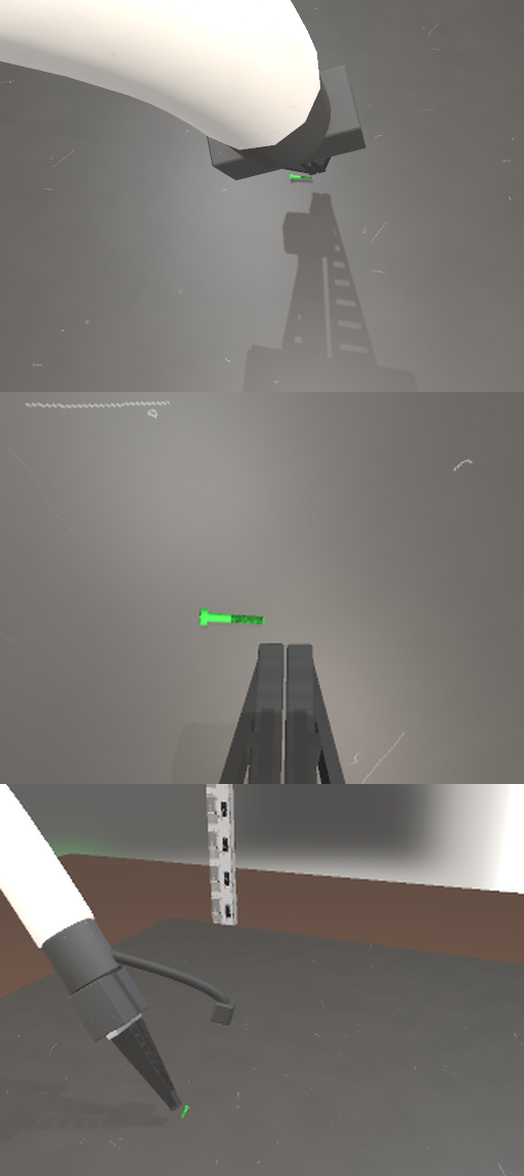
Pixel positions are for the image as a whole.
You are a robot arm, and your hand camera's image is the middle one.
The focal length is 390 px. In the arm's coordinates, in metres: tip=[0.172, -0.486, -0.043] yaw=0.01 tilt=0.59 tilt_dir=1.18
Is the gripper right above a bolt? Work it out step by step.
Bolt: at (229, 619)
Going straight down, the gripper lands at: (271, 627)
Gap right in the picture ≈ -0.015 m
Gap up in the picture ≈ 0.007 m
Picture right, in the arm's axes = (cos(yaw), sin(yaw)) = (cos(0.01), sin(0.01)) = (1.000, 0.010)
Picture up, in the arm's axes = (-sin(yaw), cos(yaw)) = (-0.010, 1.000)
Move = gap right × picture right + gap up × picture up = -0.015 × (1.000, 0.010) + 0.007 × (-0.010, 1.000) = (-0.015, 0.007) m
Target = tip + move = (0.172, -0.486) + (-0.015, 0.007) = (0.157, -0.479) m
Distance to move = √((-0.015)² + 0.007²) = 0.017 m
Lined up (within 0.02 m)? 0.017 < 0.02, so yes
